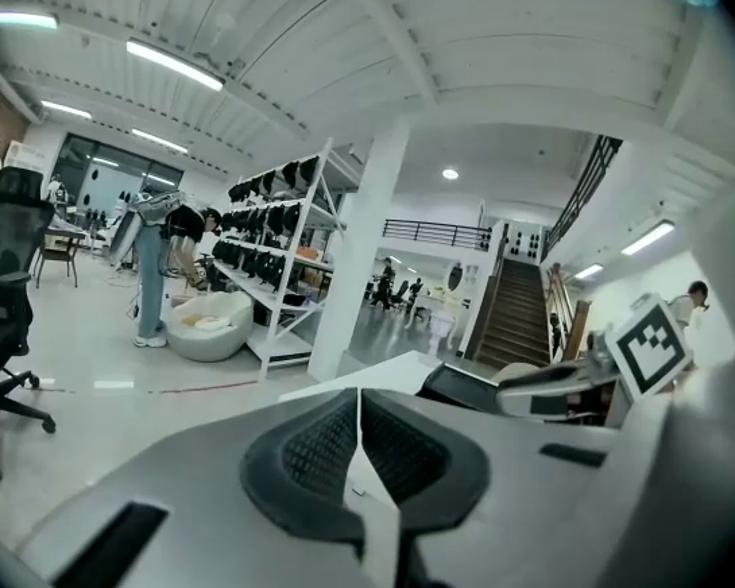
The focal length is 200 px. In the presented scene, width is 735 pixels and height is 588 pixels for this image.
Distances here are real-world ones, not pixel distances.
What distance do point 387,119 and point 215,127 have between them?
3.300 meters

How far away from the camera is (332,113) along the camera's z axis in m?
2.088

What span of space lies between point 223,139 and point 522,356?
681.9cm

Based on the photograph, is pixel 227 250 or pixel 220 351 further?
pixel 227 250

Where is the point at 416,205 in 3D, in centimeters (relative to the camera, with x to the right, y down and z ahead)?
(202.4, -363.5, 787.7)

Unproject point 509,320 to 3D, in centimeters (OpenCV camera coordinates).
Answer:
(283.8, 53.8, 363.5)

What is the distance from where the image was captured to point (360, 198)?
5.724 feet

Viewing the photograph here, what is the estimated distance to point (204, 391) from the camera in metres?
1.064

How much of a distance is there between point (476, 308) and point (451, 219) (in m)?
5.611

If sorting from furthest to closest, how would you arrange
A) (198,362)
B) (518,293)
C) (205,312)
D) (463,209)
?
1. (463,209)
2. (518,293)
3. (205,312)
4. (198,362)

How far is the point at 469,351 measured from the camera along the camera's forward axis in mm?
2938

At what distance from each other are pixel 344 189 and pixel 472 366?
2.932m

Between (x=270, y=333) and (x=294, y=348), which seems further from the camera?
(x=294, y=348)

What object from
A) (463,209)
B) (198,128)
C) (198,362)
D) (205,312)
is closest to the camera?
(198,362)

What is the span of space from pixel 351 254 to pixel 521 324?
145.87 inches

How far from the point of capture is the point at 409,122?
5.472ft

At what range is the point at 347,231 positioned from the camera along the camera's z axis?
1.772 m

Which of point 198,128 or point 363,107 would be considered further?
point 198,128

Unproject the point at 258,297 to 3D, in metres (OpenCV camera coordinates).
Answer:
(-0.938, 0.033, 1.613)

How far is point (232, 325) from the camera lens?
58.86 inches

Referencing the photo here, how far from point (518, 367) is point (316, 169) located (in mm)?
1931

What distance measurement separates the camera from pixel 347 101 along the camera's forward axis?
1.835 m

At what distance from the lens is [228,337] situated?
4.724 feet
